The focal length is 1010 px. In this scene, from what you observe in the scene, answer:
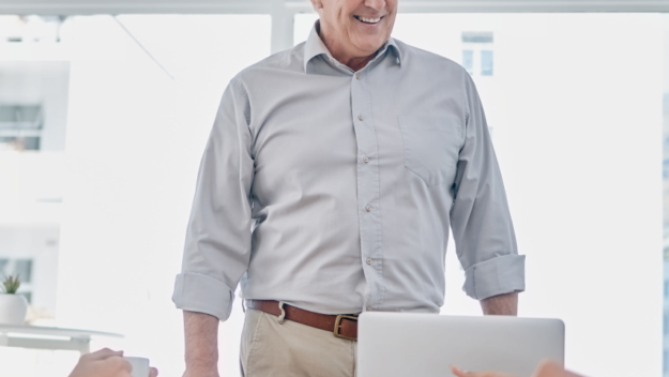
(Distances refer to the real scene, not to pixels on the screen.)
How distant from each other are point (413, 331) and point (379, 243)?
0.72 meters

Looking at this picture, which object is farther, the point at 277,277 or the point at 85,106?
the point at 85,106

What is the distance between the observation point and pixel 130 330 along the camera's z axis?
4489mm

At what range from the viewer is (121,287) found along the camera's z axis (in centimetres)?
454

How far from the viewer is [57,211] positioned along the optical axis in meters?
4.64

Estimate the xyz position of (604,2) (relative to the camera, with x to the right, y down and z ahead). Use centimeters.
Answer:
(117, -80, 445)

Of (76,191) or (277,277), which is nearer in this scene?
(277,277)

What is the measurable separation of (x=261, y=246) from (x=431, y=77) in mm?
607

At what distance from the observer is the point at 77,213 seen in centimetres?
462

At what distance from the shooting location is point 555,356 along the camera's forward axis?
158cm

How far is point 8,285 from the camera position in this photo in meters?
4.50

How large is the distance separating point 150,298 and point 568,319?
184 centimetres

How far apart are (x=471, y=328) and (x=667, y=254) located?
2.95m

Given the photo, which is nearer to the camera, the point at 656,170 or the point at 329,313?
the point at 329,313

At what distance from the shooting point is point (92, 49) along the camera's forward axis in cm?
472

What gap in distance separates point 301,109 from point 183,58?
231 centimetres

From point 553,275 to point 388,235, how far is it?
7.19 feet

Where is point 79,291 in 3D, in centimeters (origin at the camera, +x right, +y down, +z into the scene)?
(-116, 47, 455)

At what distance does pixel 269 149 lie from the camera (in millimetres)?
2433

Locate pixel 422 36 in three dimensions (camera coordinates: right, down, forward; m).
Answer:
(0.39, -0.68, 4.57)

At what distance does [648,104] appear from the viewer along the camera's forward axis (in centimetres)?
438
